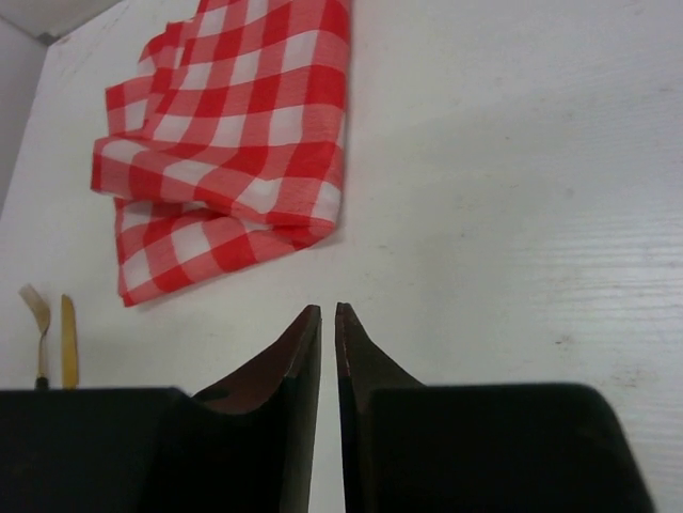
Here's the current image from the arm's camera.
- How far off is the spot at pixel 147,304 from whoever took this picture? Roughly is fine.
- 0.38 metres
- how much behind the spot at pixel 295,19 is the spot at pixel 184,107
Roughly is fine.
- 0.06 metres
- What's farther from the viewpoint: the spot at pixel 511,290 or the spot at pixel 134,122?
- the spot at pixel 134,122
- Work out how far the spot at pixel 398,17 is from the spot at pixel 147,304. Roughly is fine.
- 0.31 metres
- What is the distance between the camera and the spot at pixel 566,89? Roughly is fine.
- 0.23 metres
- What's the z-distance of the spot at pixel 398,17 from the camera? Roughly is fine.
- 0.30 metres
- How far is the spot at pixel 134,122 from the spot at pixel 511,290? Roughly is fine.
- 0.37 metres
